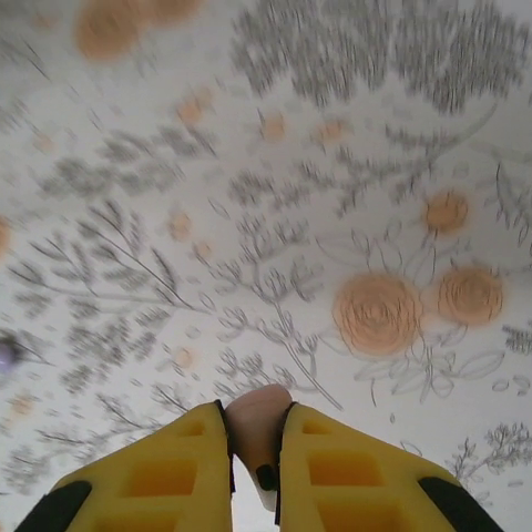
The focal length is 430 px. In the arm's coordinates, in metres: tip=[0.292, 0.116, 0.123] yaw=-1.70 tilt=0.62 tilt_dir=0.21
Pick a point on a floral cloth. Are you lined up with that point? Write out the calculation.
Floral cloth: pixel (331, 200)
Spot straight below the gripper: (253, 430)
Offset right in the image: about 0.015 m
Offset up in the image: about 0.083 m
Image right, in the arm's axes = (cos(yaw), sin(yaw)) = (cos(-1.70), sin(-1.70)) = (-0.129, -0.992)
Image up, in the arm's axes = (-sin(yaw), cos(yaw)) = (0.992, -0.129)
Move = offset right * image right + offset up * image up = 0.015 * (-0.129, -0.992) + 0.083 * (0.992, -0.129) = (0.080, -0.026) m
Target = tip + move = (0.292, 0.116) + (0.080, -0.026) = (0.372, 0.090) m
Length of the move = sqrt(0.080^2 + (-0.026)^2) = 0.084 m
Lined up (within 0.02 m)? 0.084 >= 0.02, so no
